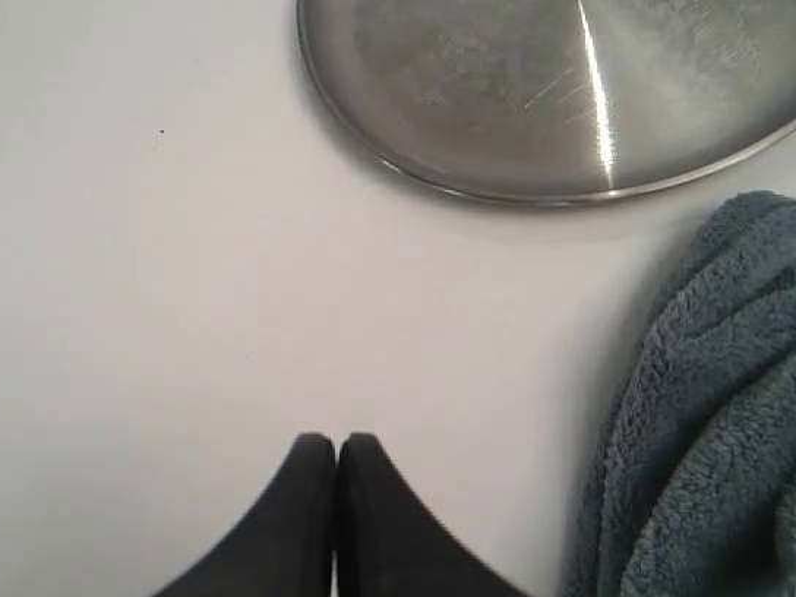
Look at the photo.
Query: how much distance between gripper fingers and the plate at (518, 88)
Result: roughly 256 millimeters
Query: Sideways, where's the towel at (701, 468) compared to the fingertips?
Result: right: 103 millimeters
Query: How far is it, along the gripper's heading, from the fingertips to the towel at (701, 468)?
Result: roughly 73 millimeters
